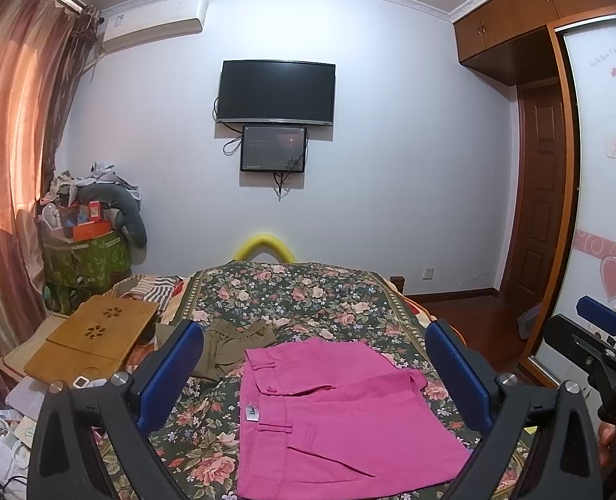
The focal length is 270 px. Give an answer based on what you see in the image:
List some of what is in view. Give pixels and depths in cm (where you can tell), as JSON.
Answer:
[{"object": "wooden lap desk", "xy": [92, 340]}, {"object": "floral bedspread", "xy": [296, 296], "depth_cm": 92.6}, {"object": "olive-green garment", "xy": [226, 350], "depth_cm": 64.5}, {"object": "pink pants", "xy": [335, 418], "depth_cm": 34.5}]

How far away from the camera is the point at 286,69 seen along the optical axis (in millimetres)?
1400

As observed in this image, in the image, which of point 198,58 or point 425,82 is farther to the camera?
point 425,82

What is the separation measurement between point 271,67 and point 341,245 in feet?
4.24

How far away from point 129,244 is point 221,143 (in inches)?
38.69

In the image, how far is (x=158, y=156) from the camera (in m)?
1.52

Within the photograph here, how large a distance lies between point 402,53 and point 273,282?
184.7 centimetres

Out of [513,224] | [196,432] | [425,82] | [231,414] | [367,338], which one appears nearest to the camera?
[196,432]

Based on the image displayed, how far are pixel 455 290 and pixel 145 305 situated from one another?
7.479ft

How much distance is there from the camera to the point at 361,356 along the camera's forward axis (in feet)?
1.94

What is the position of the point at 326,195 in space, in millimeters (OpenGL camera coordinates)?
(122, 355, -1726)

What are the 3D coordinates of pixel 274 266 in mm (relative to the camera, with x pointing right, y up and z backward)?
(-132, -65, -1051)

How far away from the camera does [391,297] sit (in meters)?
0.85

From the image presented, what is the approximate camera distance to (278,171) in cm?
158.1

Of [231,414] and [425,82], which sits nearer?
[231,414]

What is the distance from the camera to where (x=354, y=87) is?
153.9cm

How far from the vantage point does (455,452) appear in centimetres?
24.7

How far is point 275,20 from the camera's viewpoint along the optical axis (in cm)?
133.2
